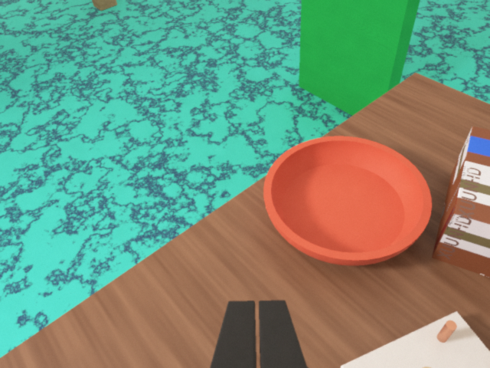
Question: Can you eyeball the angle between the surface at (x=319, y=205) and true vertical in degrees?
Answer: 90

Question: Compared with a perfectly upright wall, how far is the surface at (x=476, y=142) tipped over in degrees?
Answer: 90

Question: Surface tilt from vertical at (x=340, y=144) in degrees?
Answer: 11

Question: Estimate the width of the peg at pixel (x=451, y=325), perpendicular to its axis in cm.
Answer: 0.4

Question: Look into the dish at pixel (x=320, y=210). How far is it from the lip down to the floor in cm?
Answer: 1.5

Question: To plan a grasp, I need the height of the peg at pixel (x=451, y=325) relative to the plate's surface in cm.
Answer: 1.4

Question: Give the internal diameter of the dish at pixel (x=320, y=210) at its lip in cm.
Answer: 8.4

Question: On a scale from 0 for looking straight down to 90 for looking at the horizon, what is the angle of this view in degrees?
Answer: 43

